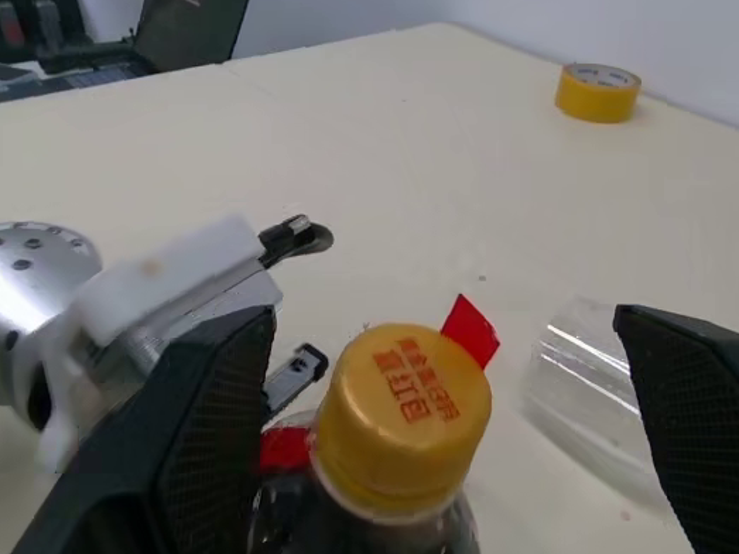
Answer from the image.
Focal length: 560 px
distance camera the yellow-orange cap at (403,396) 9.2 centimetres
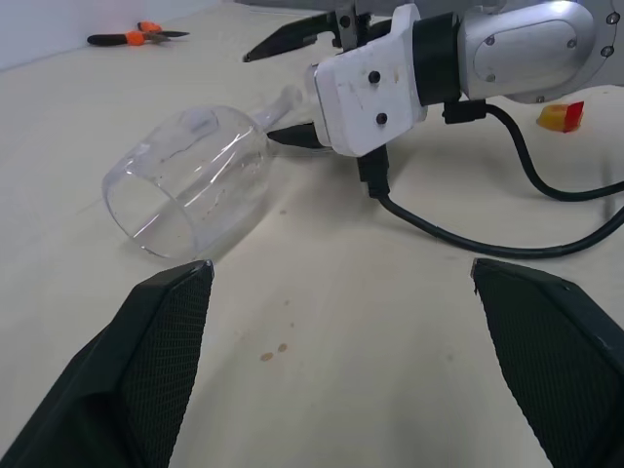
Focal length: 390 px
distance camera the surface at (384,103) 19.7 centimetres
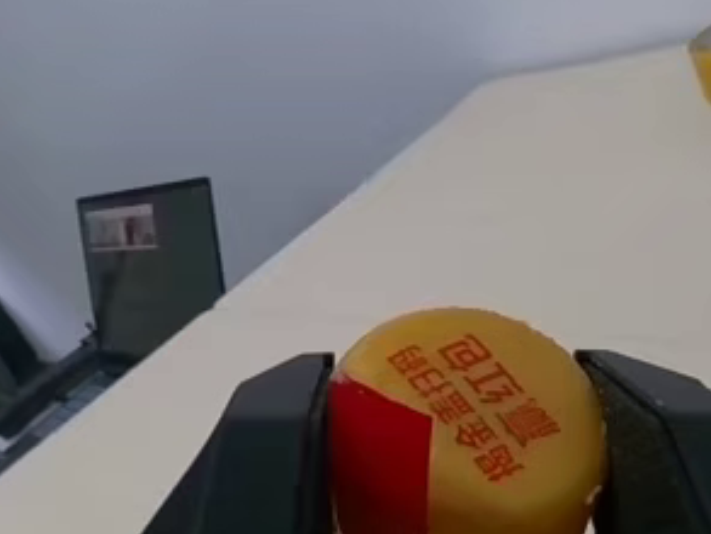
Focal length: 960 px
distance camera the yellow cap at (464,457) 8.3 centimetres
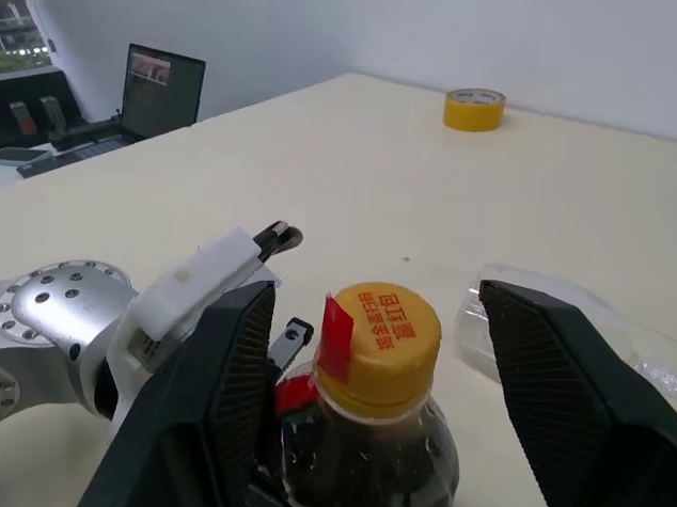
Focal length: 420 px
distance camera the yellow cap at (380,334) 8.7 centimetres
